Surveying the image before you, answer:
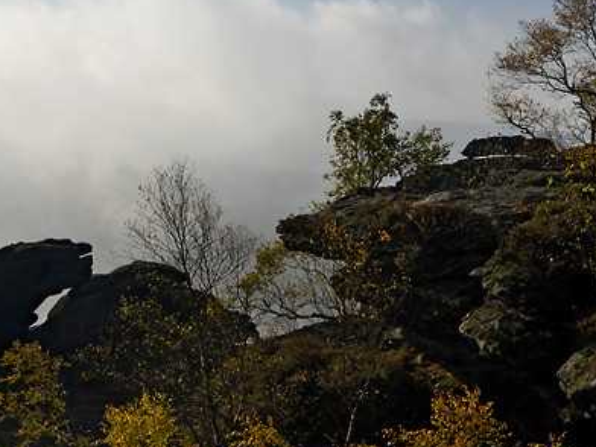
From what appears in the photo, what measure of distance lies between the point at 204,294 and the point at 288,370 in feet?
22.0

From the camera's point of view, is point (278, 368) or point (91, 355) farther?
point (91, 355)

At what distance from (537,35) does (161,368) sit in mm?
35086

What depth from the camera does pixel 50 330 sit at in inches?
1915

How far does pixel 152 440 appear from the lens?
82.9 ft

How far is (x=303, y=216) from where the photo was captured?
37.2 meters

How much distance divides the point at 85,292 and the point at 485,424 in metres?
37.3

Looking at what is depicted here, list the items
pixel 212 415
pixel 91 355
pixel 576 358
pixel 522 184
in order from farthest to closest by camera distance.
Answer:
pixel 91 355 → pixel 522 184 → pixel 212 415 → pixel 576 358

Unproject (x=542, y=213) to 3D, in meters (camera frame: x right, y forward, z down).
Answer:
(12.35, 30.38, -0.50)

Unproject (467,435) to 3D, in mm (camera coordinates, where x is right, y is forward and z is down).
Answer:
(6664, 23361, 8408)

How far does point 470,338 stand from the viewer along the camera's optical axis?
28.7 meters

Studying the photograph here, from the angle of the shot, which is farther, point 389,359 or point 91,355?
point 91,355

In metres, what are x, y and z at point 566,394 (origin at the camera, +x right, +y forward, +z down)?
(11.64, 26.07, 7.47)

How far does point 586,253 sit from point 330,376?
14162 mm

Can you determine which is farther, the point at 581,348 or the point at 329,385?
the point at 329,385

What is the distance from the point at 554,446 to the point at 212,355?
71.3ft

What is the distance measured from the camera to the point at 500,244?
2971 cm

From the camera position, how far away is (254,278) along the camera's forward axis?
1292 inches

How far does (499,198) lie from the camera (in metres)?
34.3

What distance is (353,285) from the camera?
29942 mm

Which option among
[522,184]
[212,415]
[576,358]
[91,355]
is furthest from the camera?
[91,355]

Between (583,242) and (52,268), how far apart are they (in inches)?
1681

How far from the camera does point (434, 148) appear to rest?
153ft
